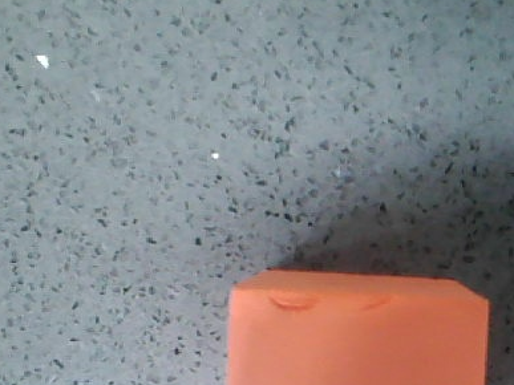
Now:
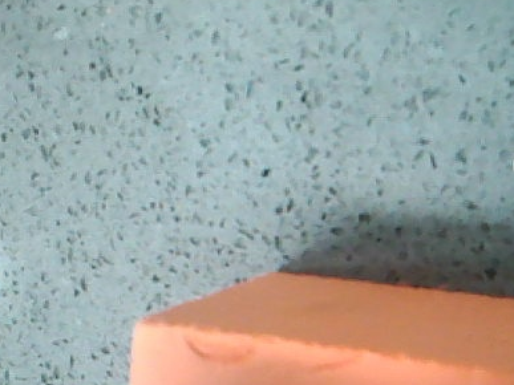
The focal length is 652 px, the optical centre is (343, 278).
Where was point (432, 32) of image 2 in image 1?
out of view
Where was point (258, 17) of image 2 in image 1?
out of view
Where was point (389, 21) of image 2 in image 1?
out of view
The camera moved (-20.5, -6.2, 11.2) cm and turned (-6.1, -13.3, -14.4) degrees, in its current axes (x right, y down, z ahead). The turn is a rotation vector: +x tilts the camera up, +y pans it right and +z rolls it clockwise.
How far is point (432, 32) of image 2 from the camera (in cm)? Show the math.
Match in image 1: out of view, so can't triangulate
Depth ~ 14.4 cm
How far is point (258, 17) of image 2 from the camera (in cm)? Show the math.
Match in image 1: out of view, so can't triangulate
Depth ~ 15.4 cm
